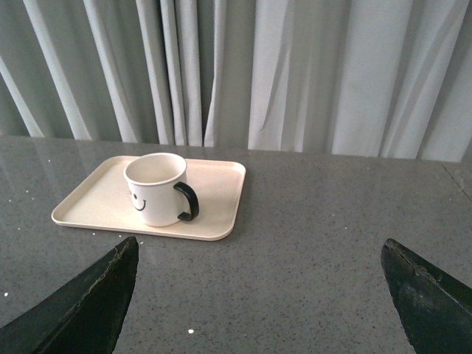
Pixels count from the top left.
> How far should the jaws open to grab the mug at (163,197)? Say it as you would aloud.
Eight centimetres
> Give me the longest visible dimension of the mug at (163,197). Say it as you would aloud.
Twelve centimetres
